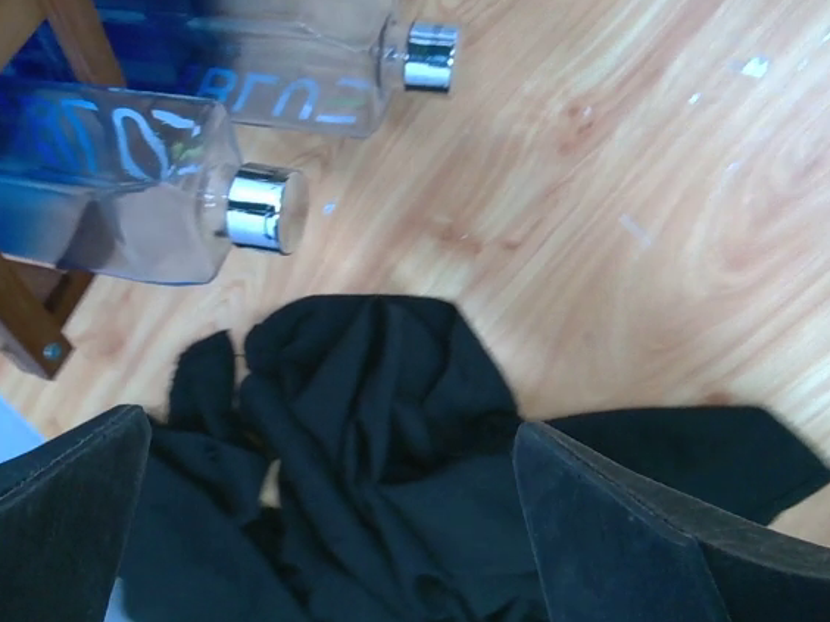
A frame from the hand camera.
Prompt: Quick one: lateral offset from the jaws to the bottle at (102,178)? Reply in plain English.
Response: For the bottle at (102,178): 0.090 metres to the left.

Prompt: Determine if the end effector, advanced 0.1 metres along its pointing direction, would still be short of the black cloth at (361,588). True or false?
Response: False

Prompt: Tell me how much farther the gripper must advance to line up with the bottle at (102,178). Reply in plain English.
Response: Approximately 0.123 metres.

Prompt: distance left right from fingers to the black cloth at (361,588)? Reply in plain English.
Response: That's 0.017 metres to the right.

